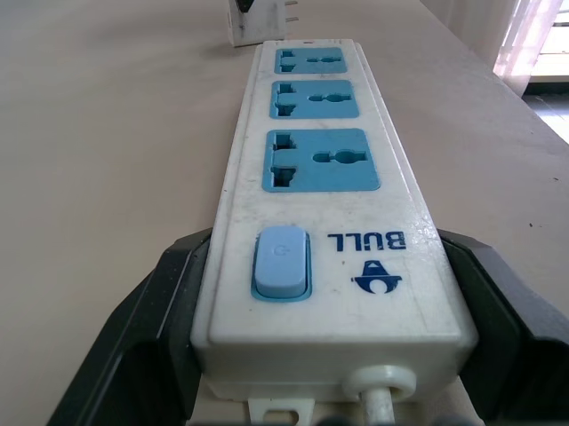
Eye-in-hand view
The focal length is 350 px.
1. how far past the surface at (385, 199) is the surface at (124, 114), depth-wise
Round it. Say it as you would aloud.
Four inches
2. how far away is the surface at (412, 51) from the camera in this shot
Round it. Say it as you would aloud.
Ten inches
3. What depth does the camera see the surface at (286, 396) at? Round it. Say it as you would aloud.
Three inches
4. depth of the surface at (413, 228)
Round it. Say it as you would aloud.
Three inches
5. Is the surface at (518, 290) or the surface at (316, 204) the nearer one?
The surface at (518, 290)
6. Determine the distance from the surface at (286, 396) to the surface at (385, 199). Round it. Say it as you would aloud.
Two inches
